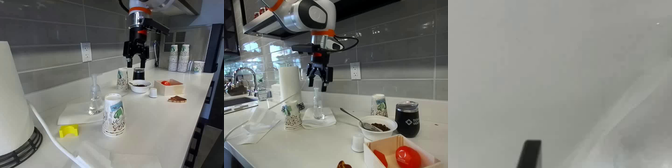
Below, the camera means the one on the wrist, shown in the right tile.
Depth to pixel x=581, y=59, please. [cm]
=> ~35.3 centimetres.
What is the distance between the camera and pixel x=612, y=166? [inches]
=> ~14.6 inches.
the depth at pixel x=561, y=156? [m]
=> ~0.365 metres.
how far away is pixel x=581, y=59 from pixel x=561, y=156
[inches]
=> ~4.0 inches.
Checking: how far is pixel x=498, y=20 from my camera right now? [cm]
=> ~33.5 centimetres.
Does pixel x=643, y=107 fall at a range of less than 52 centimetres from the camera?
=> Yes.
